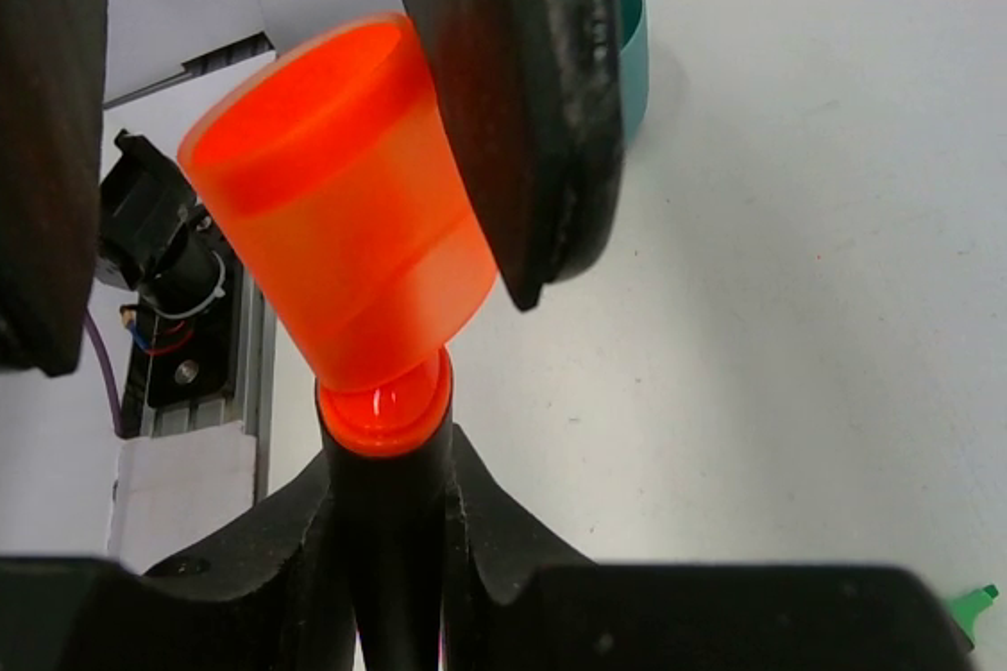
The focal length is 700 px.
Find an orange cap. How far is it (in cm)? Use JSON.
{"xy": [321, 165], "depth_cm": 6.4}
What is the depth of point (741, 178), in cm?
47.0
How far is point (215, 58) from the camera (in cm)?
73.7
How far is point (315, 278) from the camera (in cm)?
7.1
